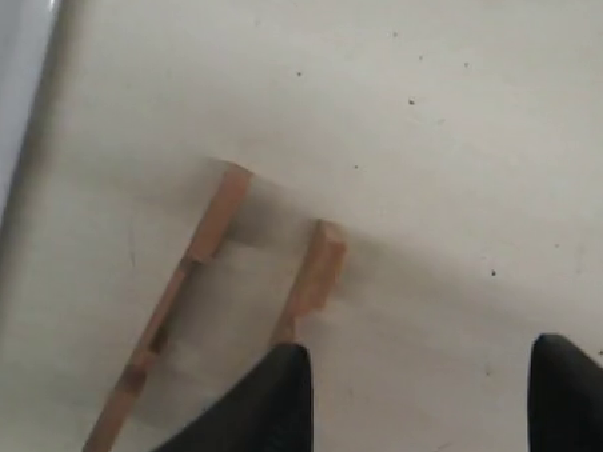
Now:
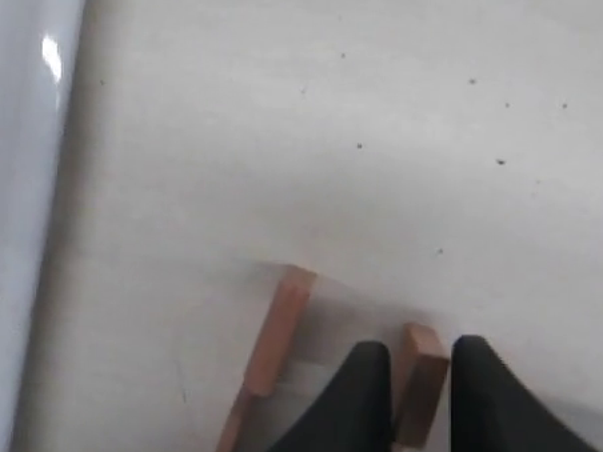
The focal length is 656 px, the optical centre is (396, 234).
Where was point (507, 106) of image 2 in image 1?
[421, 57]
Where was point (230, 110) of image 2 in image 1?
[194, 28]
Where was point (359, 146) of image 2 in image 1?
[299, 74]
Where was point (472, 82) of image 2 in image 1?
[396, 34]
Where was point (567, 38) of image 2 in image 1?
[474, 9]
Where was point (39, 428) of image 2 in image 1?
[10, 272]
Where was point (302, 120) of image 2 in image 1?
[254, 46]
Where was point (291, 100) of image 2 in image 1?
[247, 28]
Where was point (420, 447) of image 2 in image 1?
[322, 310]
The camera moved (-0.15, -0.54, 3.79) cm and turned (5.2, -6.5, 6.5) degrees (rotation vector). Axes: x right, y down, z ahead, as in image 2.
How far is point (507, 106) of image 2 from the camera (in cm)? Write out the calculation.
In image 1: (421, 57)
Lens distortion: small
Without the rotation = (421, 57) rotated by (-5.2, 6.5, -6.5) degrees = (478, 112)
Disparity in x = 478 - 507 = -29 px
Pixels from centre = 478 - 396 = 82 px
Depth = (focal length × move right - pixels from centre × move ahead) / disparity = (656 × (-0.15) - 82 × 3.79) / (-29) = (-98.4 - 310.78) / (-29) = -409.18 / (-29) = 14.1 cm
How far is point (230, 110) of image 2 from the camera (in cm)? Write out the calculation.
In image 1: (194, 28)
Lens distortion: small
Without the rotation = (194, 28) rotated by (-5.2, 6.5, -6.5) degrees = (259, 115)
Disparity in x = 259 - 230 = 29 px
Pixels from centre = 259 - 396 = -137 px
Depth = (focal length × move right - pixels from centre × move ahead) / disparity = (656 × (-0.15) - (-137) × 3.79) / 29 = (-98.4 - (-519.23)) / 29 = 420.83 / 29 = 14.5 cm
